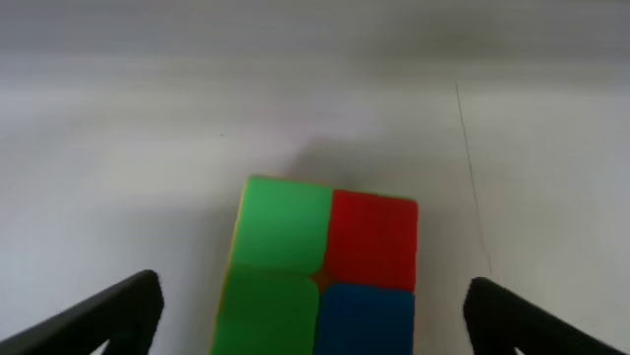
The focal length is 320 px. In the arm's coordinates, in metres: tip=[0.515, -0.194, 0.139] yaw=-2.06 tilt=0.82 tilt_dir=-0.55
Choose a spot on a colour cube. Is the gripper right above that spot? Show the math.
Colour cube: at (320, 266)
Where the gripper would land: (314, 279)
Gap right in the picture ≈ 0.003 m
Gap up in the picture ≈ 0.004 m
Picture right, in the arm's axes = (cos(yaw), sin(yaw)) = (cos(-2.06), sin(-2.06)) = (-0.470, -0.883)
Picture up, in the arm's axes = (-sin(yaw), cos(yaw)) = (0.883, -0.470)
Move = gap right × picture right + gap up × picture up = 0.003 × (-0.470, -0.883) + 0.004 × (0.883, -0.470) = (0.002, -0.005) m
Target = tip + move = (0.515, -0.194) + (0.002, -0.005) = (0.517, -0.199) m
Length of the move = √(0.002² + (-0.005)²) = 0.005 m
Lined up (within 0.02 m)? 0.005 < 0.02, so yes
